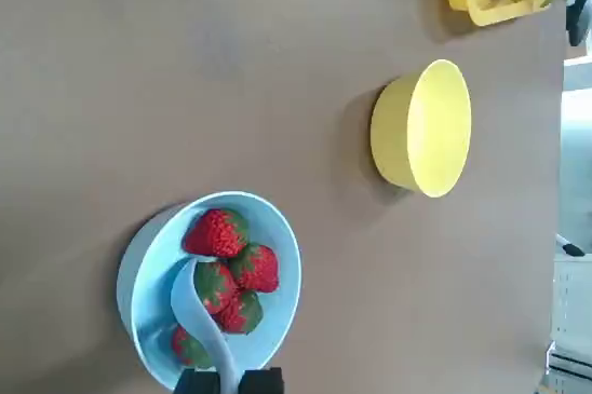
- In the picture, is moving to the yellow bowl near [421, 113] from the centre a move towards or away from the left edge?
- Away from.
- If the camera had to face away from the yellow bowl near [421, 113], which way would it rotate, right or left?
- Left.
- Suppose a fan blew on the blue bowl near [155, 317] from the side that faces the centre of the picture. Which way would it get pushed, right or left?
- Left.
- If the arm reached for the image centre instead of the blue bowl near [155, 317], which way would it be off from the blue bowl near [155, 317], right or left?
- Right.
